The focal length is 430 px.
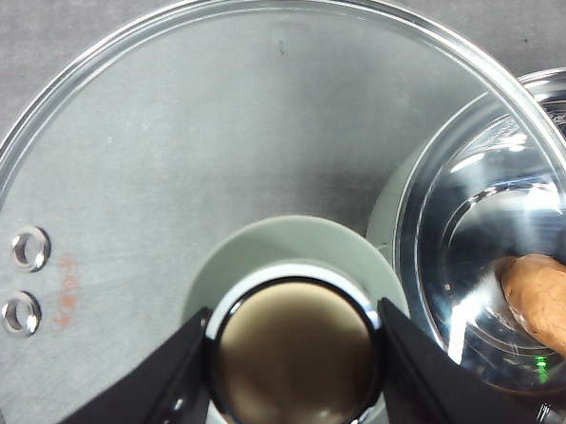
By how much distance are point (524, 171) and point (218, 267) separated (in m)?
0.288

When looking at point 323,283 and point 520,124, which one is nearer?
point 323,283

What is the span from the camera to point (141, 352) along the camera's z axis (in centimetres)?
39.8

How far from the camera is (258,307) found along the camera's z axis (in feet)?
0.331

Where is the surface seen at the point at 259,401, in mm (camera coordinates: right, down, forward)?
(-5, 43, 98)

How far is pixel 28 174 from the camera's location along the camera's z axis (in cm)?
43.9

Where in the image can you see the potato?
(546, 305)

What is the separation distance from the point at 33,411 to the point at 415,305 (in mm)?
354

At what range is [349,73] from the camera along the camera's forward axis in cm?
42.4

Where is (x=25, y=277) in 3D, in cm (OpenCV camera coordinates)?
(-24.3, 6.2, 42.0)

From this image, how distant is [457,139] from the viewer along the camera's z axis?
0.858 ft

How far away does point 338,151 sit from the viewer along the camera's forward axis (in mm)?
412

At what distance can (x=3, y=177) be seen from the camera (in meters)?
0.202

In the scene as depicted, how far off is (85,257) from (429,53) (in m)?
0.385

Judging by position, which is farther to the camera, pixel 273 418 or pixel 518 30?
pixel 518 30

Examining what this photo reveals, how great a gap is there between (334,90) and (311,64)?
3.6 cm

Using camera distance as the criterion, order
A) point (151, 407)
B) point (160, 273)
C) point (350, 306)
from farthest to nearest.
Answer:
point (160, 273) > point (350, 306) > point (151, 407)

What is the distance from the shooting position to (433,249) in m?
0.341
